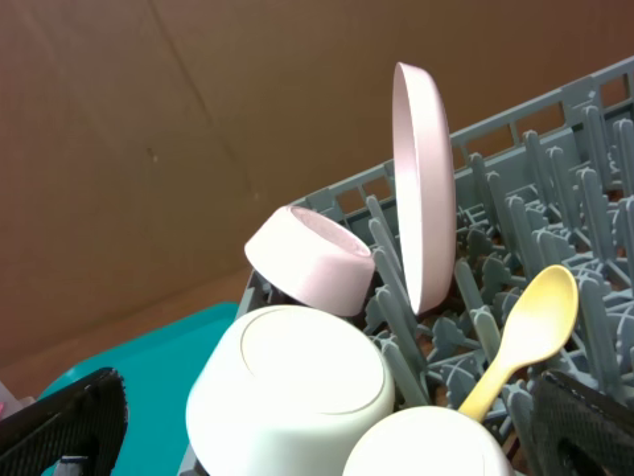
Q1. how far ahead along the gripper direction is the grey dish rack at (593, 225)
No need to be exact.
A1. 0.22 meters along the approach axis.

Q2. Per the end effector's camera, does it need to go up or down to point at the round pale plate at (420, 130)?
A2. Up.

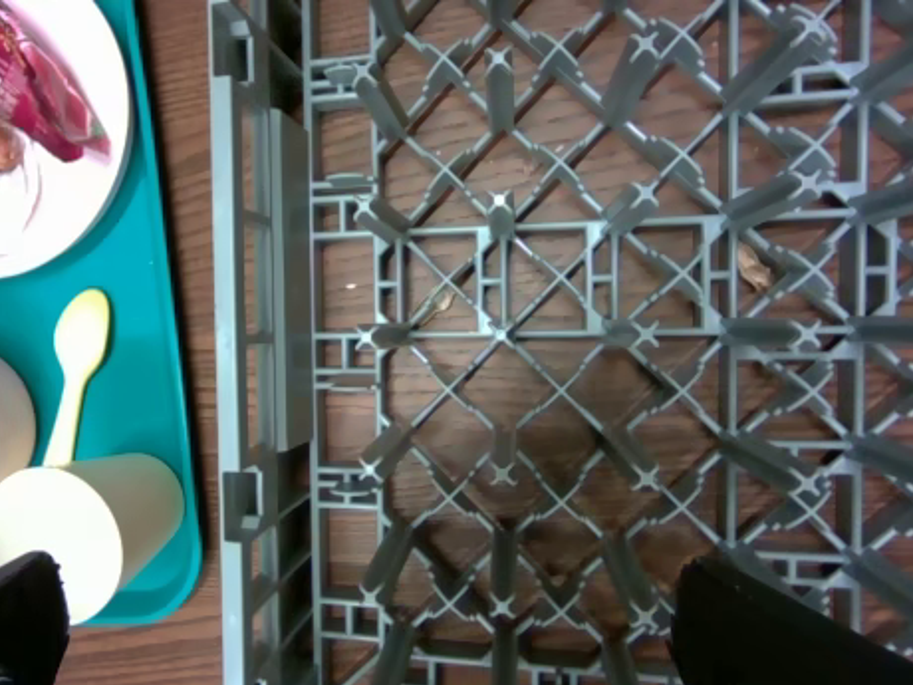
Q3. how far ahead along the gripper direction is the round pale plate at (106, 86)
No need to be exact.
A3. 0.32 meters along the approach axis.

Q4. Per the end effector's camera, does it need to go up or down to point at the round pale plate at (106, 86)?
A4. Up.

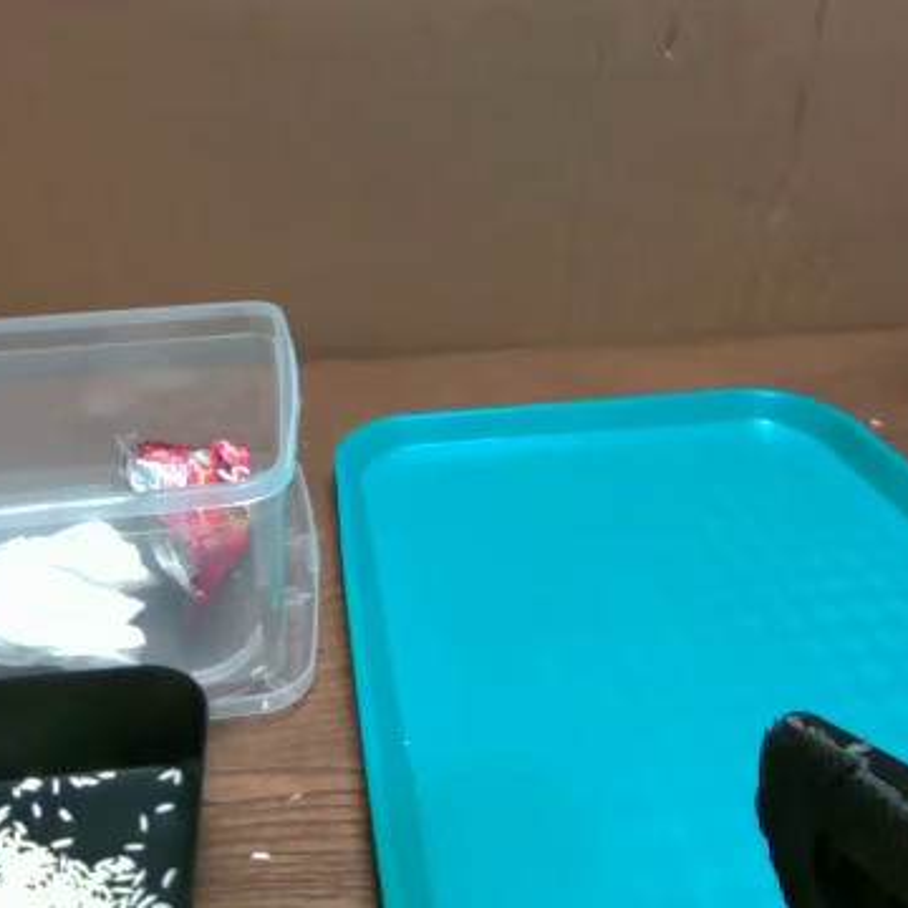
Q5. how far ahead along the gripper direction is the red wrapper at (205, 546)
No need to be exact.
A5. 0.17 meters along the approach axis.

